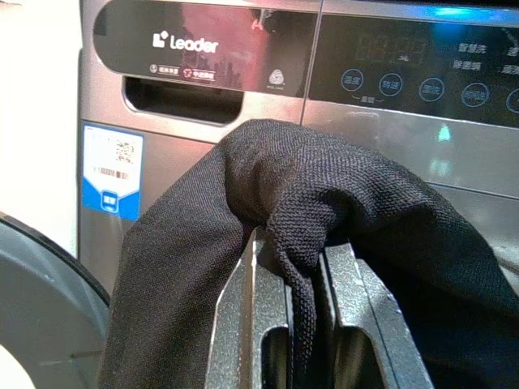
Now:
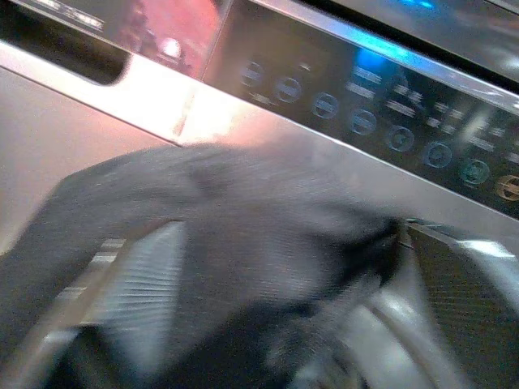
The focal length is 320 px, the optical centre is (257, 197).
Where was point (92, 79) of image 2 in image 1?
[216, 121]
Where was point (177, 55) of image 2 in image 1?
[281, 82]
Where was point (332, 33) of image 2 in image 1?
[425, 20]
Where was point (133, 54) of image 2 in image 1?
[244, 92]
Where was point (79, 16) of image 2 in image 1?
[194, 73]
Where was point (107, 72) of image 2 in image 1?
[225, 112]
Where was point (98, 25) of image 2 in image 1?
[210, 76]
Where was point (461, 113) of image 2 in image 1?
out of view
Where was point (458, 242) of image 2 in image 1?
on the gripper
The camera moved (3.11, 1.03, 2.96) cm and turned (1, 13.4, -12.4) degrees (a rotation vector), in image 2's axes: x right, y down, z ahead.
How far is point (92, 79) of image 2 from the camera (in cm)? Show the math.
Match in image 1: (216, 121)
Lens distortion: small
Without the rotation = (216, 121) rotated by (-1, -13.4, 12.4) degrees = (155, 107)
Shift in x = 155 - 92 = 63 px
Pixels from centre = 155 - 257 = -102 px
Depth = (focal length * move right - pixels from centre * move ahead) / shift = (320 * 3.11 - (-102) * 2.96) / 63 = (995.2 - (-301.92)) / 63 = 1297.12 / 63 = 20.6 cm
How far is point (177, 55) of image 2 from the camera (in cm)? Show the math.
Match in image 1: (281, 82)
Lens distortion: small
Without the rotation = (281, 82) rotated by (-1, -13.4, 12.4) degrees = (230, 88)
Shift in x = 230 - 177 = 53 px
Pixels from centre = 230 - 257 = -27 px
Depth = (focal length * move right - pixels from centre * move ahead) / shift = (320 * 3.11 - (-27) * 2.96) / 53 = (995.2 - (-79.92)) / 53 = 1075.12 / 53 = 20.3 cm
